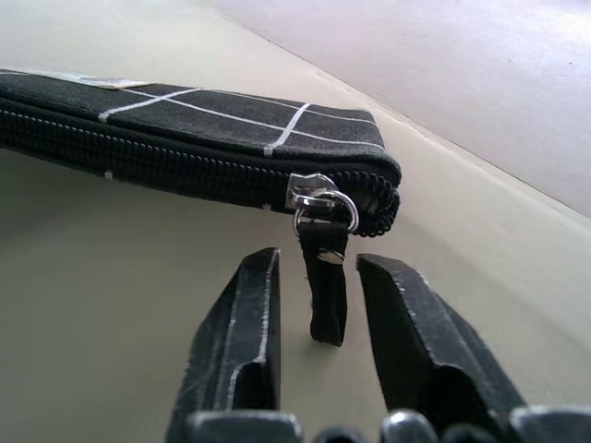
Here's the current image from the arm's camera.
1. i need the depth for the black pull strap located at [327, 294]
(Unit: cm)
Approx. 9.8 centimeters.
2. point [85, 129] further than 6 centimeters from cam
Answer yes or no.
Yes.
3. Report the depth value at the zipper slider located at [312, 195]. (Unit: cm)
Approx. 8.3 centimeters.
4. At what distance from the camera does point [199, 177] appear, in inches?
Approx. 3.3 inches.
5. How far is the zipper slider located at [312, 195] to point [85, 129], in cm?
Approx. 5.6 centimeters.
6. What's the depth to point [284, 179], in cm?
Approx. 8.3 centimeters.
